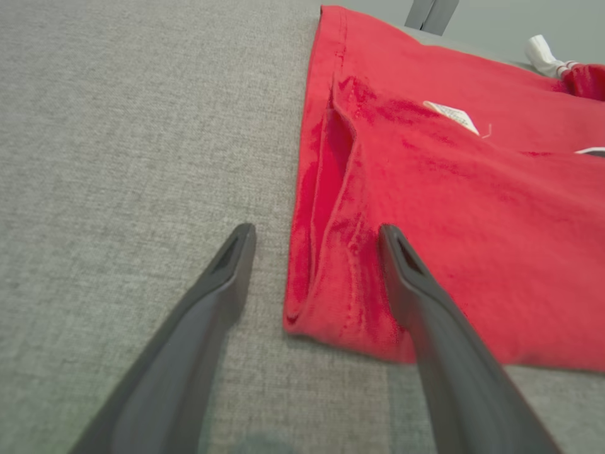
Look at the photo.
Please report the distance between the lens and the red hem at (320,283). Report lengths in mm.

92 mm

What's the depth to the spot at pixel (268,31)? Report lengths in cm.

19 cm

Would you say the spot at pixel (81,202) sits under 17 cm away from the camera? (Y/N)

Y

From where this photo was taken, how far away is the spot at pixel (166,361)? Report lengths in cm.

6 cm

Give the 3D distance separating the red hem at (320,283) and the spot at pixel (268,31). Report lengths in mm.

172 mm

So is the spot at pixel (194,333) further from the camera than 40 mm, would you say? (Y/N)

Y

